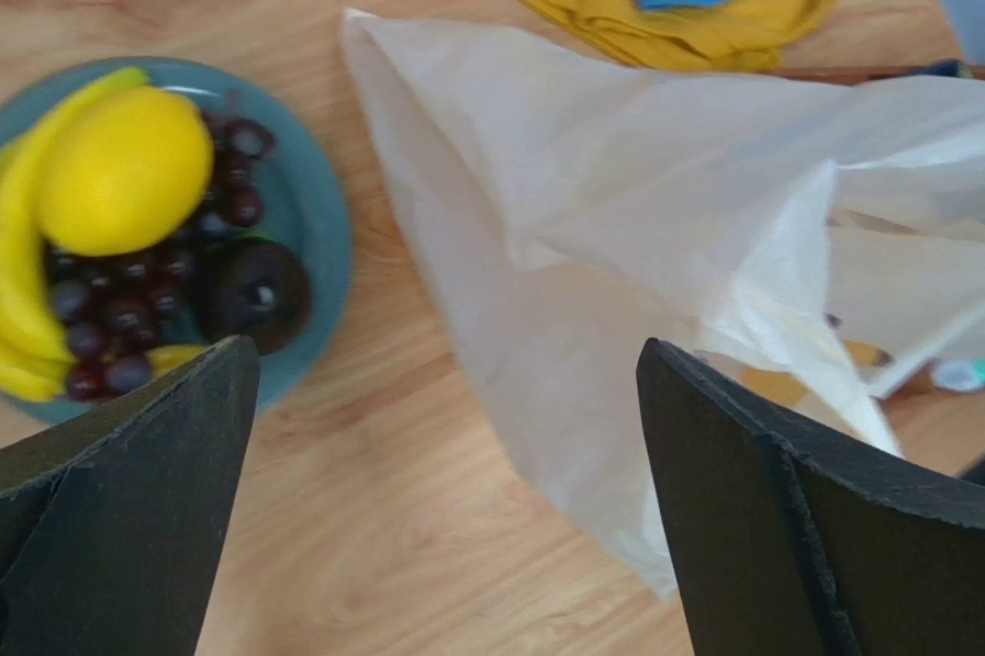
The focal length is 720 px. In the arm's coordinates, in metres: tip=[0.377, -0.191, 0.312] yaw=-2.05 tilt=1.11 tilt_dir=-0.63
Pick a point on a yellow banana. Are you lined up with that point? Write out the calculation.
Yellow banana: at (24, 374)
Where the gripper would land if lowered straight down: (307, 397)
Offset right in the picture ≈ -0.137 m
Offset up in the picture ≈ 0.006 m
Picture right, in the arm's axes = (cos(yaw), sin(yaw)) = (cos(-2.05), sin(-2.05)) = (-0.461, -0.887)
Picture up, in the arm's axes = (-sin(yaw), cos(yaw)) = (0.887, -0.461)
Move = offset right · picture right + offset up · picture up = -0.137 · (-0.461, -0.887) + 0.006 · (0.887, -0.461) = (0.068, 0.119) m
Target = tip + move = (0.377, -0.191) + (0.068, 0.119) = (0.445, -0.072) m
Length of the move = √(0.068² + 0.119²) = 0.137 m
Lined up (within 0.02 m)? 0.137 ≥ 0.02, so no
